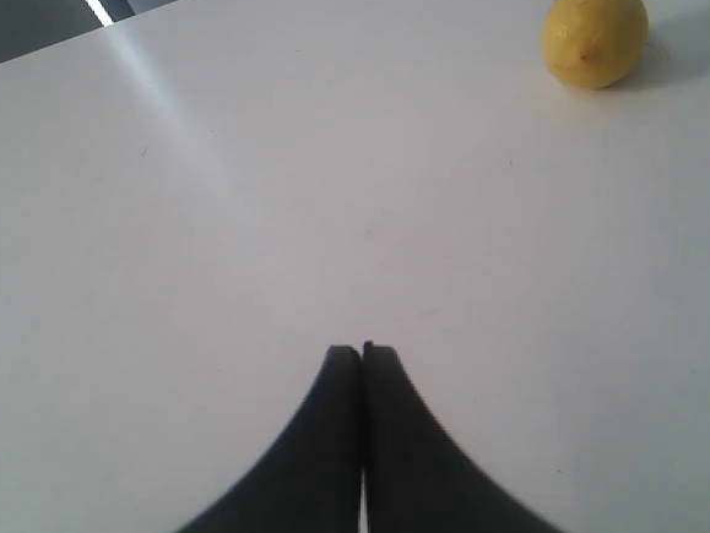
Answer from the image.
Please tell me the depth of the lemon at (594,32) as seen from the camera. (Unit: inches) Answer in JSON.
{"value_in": 12.3}
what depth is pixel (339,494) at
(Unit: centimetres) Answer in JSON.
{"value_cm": 7.2}
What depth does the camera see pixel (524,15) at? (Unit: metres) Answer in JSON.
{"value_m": 0.428}
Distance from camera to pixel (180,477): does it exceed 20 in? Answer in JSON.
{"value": false}
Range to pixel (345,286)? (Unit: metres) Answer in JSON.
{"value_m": 0.311}
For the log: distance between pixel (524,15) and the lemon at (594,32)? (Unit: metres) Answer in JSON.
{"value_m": 0.129}
